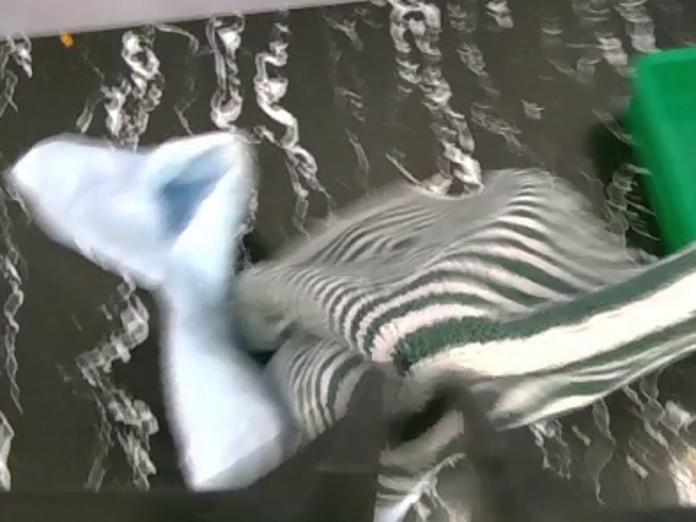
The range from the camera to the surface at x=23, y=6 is 0.579 meters.
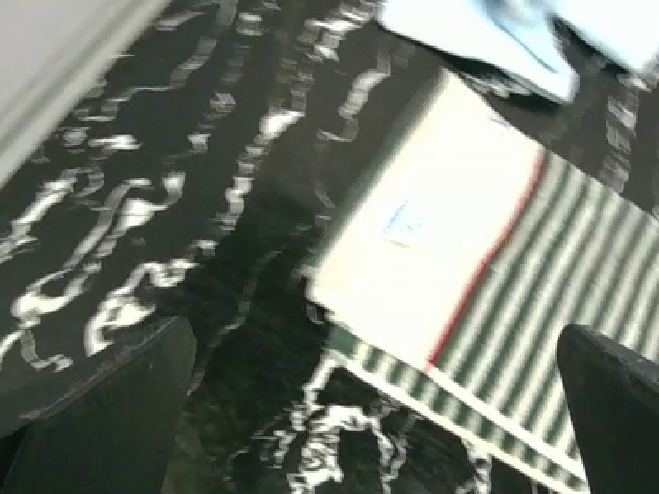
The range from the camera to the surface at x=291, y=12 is 0.468 meters.
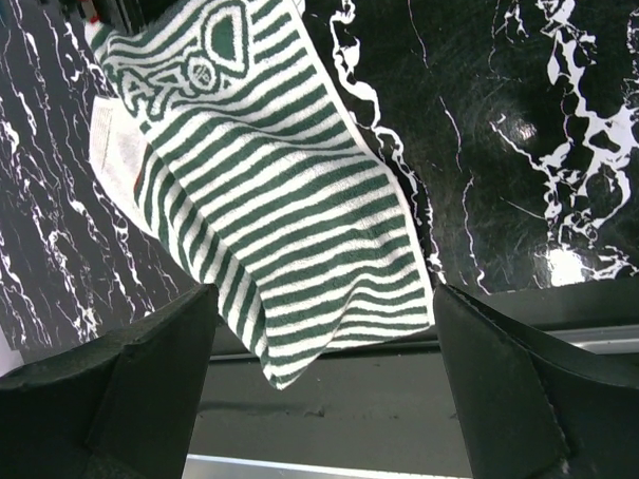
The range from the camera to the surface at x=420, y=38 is 0.283 meters.
